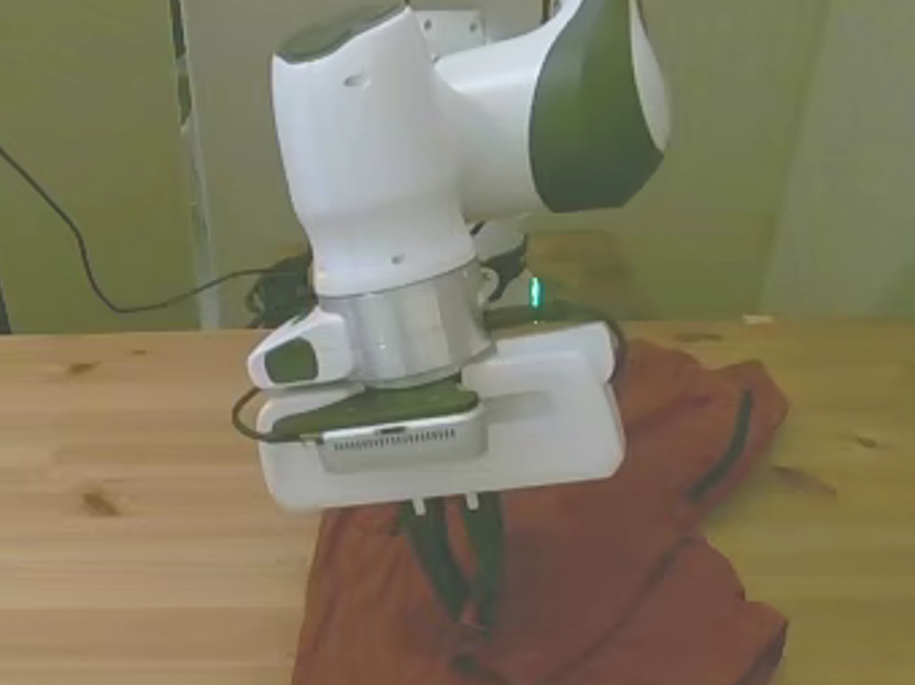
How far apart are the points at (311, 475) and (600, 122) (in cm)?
24.2
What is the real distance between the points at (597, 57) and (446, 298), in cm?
13.9
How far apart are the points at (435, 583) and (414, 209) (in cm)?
22.1
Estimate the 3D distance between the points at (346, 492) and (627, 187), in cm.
22.2
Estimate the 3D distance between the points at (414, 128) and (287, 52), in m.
0.072
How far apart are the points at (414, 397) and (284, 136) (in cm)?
14.7
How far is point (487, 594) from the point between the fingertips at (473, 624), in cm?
3.1
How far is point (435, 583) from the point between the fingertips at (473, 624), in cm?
3.8
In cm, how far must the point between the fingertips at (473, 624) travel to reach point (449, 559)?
4.5
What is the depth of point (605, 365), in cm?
54.1
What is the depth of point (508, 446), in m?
0.558
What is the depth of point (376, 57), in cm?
49.4
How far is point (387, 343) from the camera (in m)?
0.530
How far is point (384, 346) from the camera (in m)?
0.531
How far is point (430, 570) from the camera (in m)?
0.608
